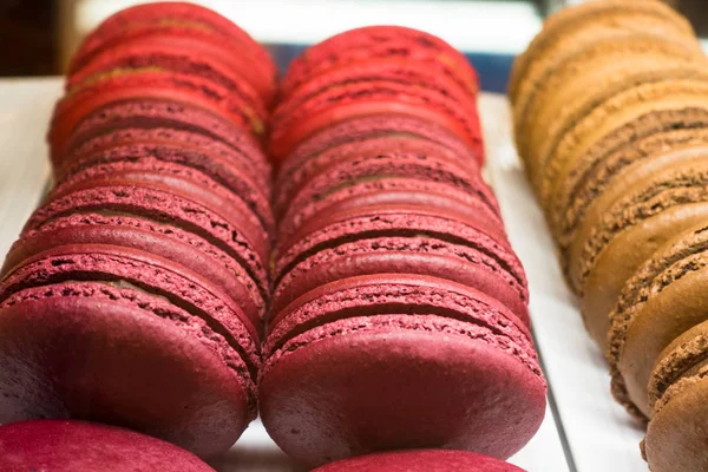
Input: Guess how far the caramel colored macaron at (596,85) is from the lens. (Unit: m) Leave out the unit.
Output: 0.280
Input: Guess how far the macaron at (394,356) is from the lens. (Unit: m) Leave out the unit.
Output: 0.209
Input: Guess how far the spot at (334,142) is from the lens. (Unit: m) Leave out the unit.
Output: 0.265
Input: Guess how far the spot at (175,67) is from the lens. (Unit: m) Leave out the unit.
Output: 0.279
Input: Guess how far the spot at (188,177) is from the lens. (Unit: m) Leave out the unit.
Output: 0.240
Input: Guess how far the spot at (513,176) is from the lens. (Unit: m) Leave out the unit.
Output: 0.322
